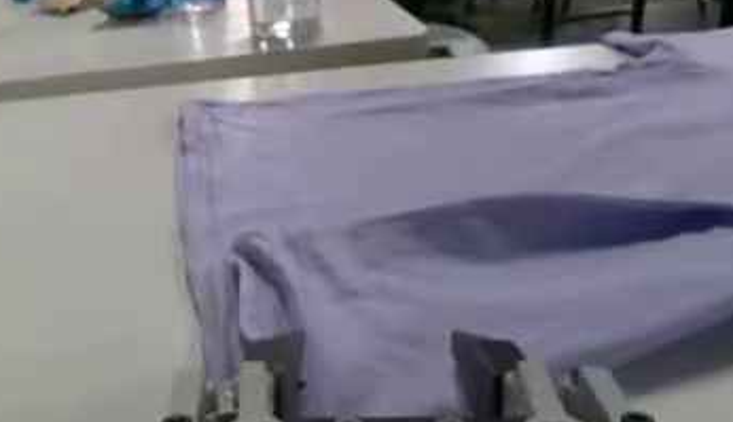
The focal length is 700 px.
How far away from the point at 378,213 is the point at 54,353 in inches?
5.87

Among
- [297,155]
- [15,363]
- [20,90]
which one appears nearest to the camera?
[15,363]

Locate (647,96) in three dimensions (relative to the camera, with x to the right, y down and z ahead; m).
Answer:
(0.180, -0.074, 0.449)

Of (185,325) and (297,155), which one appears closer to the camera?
(185,325)

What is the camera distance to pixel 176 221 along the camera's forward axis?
360 millimetres

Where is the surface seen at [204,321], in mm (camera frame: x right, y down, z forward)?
(-65, 44, 278)

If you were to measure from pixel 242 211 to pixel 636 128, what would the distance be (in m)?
0.23

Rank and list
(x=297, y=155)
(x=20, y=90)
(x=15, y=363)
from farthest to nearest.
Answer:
(x=20, y=90) > (x=297, y=155) > (x=15, y=363)

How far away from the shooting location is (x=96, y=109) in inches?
19.62

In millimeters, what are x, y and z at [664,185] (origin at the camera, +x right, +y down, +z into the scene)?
(143, -12, 338)

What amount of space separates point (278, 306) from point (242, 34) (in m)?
0.42

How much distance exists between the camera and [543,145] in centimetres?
39.0

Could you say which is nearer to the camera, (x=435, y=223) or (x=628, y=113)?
(x=435, y=223)

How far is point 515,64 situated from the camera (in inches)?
21.16

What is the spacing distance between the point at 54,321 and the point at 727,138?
13.82 inches

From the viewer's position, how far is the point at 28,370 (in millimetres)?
266

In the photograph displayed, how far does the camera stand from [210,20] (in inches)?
27.56

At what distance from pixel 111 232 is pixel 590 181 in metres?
0.24

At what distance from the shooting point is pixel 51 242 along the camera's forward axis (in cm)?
34.6

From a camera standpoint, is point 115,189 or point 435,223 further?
point 115,189

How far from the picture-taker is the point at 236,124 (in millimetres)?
428

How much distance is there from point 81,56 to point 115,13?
0.13m

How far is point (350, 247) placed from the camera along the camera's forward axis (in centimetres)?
29.4
